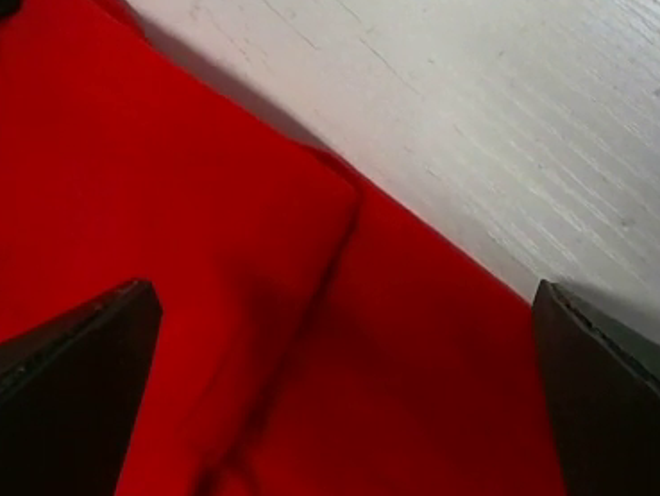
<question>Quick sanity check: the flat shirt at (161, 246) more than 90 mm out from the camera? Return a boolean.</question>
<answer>True</answer>
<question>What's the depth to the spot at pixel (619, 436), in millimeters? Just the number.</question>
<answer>99</answer>
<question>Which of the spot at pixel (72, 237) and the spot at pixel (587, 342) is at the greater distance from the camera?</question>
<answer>spot at pixel (72, 237)</answer>
